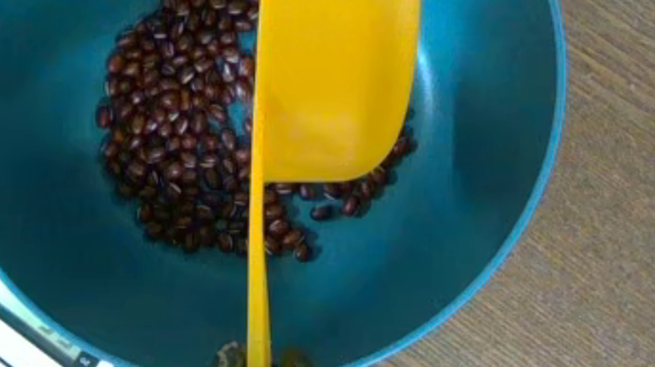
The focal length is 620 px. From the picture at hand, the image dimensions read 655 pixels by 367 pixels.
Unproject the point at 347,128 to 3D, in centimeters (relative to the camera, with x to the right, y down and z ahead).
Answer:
(0.4, -1.1, 12.8)

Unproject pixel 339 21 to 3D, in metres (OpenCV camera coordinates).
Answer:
(0.002, -0.032, 0.122)

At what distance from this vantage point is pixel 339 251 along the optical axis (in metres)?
0.216

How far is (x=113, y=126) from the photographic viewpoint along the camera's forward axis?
219 mm

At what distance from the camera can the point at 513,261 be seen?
26.1 centimetres

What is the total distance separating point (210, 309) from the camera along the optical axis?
7.73 inches

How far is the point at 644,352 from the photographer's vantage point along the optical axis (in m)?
0.260

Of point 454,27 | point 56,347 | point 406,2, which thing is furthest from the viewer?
point 56,347

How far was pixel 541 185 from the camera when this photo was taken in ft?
0.519

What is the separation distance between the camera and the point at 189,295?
20.1cm

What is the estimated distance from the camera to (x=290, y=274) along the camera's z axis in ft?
0.706

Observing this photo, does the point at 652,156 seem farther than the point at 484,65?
Yes

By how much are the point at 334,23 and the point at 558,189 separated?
0.173 m

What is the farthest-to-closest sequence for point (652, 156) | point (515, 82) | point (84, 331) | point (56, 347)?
point (652, 156)
point (56, 347)
point (515, 82)
point (84, 331)

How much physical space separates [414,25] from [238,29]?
4.34 inches

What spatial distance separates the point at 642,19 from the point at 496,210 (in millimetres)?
154

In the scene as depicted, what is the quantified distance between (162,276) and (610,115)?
19.3 centimetres

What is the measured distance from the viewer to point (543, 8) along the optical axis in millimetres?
164

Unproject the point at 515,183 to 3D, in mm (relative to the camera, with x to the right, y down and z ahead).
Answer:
(49, 0, 168)

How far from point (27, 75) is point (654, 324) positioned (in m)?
0.254

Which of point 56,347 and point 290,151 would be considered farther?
point 56,347

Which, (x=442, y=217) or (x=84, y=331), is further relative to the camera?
(x=442, y=217)
